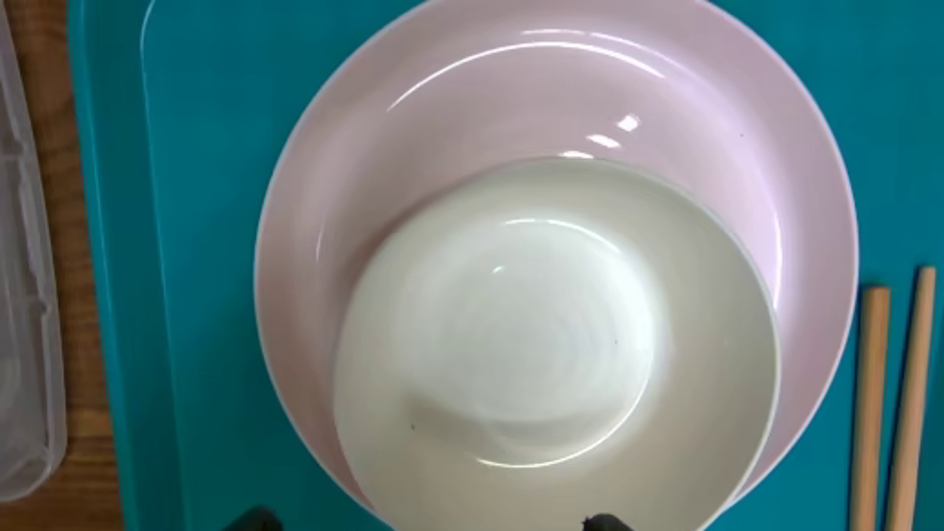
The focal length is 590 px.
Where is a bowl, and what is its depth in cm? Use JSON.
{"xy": [535, 373], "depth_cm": 20.5}
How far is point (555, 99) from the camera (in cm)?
18.7
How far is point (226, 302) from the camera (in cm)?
20.6
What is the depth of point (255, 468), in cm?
21.8
